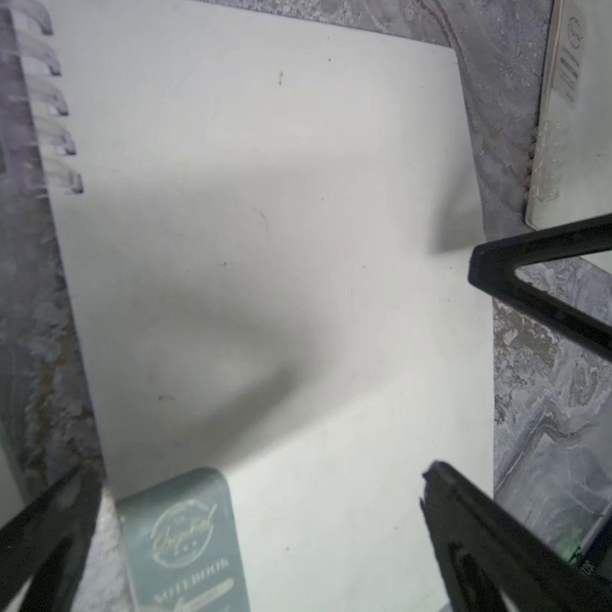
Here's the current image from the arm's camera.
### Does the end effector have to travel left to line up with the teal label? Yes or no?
yes

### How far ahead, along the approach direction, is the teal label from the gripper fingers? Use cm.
0.8 centimetres

